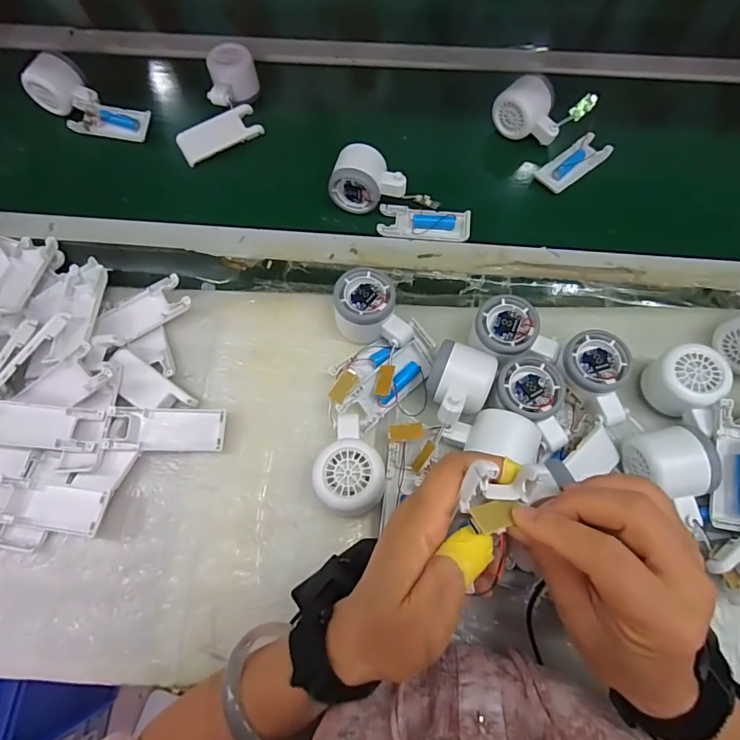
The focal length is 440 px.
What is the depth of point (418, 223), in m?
0.506
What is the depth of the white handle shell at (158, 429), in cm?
41.1
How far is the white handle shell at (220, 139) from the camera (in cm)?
56.5
